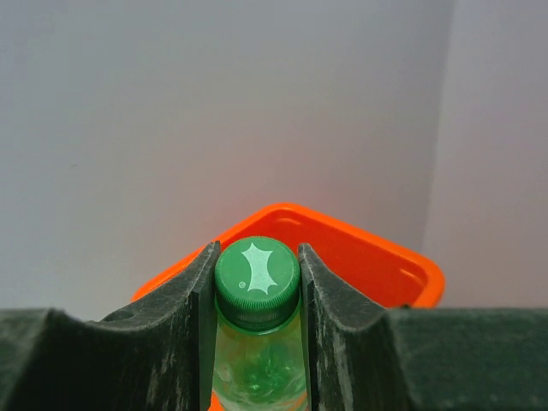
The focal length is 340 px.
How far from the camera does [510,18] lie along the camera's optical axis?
45.7 centimetres

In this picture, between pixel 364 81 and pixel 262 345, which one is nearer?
pixel 262 345

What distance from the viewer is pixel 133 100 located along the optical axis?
50.3 centimetres

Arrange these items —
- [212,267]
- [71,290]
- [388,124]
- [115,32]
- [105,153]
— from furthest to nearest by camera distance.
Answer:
[71,290] > [388,124] > [105,153] > [115,32] > [212,267]

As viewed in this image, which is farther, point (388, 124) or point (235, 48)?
point (388, 124)

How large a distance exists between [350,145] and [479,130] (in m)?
0.205

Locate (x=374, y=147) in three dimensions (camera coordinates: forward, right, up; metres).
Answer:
(0.619, 0.181, 0.111)

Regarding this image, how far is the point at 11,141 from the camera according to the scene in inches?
19.65

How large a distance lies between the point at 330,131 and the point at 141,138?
315mm

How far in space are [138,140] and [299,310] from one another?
495 mm

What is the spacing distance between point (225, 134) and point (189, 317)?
1.626 feet

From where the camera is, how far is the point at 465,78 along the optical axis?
0.541 m

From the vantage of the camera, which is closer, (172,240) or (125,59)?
(125,59)

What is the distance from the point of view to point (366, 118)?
0.589m

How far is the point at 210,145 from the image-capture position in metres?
0.561

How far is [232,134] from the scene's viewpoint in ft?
1.832

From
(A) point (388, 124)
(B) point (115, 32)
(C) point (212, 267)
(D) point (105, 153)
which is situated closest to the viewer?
(C) point (212, 267)

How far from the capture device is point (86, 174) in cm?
54.5

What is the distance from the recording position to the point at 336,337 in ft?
0.216

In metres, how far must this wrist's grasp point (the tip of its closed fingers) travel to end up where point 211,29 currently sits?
0.444

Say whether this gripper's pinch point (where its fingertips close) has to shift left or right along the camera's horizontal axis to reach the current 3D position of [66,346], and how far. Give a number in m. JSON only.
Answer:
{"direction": "left", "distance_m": 0.021}

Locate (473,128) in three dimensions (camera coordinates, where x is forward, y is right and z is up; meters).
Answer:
(0.544, 0.321, 0.129)

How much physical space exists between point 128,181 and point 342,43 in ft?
1.364

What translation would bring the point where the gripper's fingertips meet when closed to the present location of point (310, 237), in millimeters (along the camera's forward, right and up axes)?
(403, 61, -29)

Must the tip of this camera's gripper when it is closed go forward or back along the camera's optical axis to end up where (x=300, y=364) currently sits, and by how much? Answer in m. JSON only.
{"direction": "back", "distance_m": 0.018}

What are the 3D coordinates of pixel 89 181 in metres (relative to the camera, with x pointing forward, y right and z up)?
(0.553, -0.311, 0.043)

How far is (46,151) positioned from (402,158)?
2.007ft
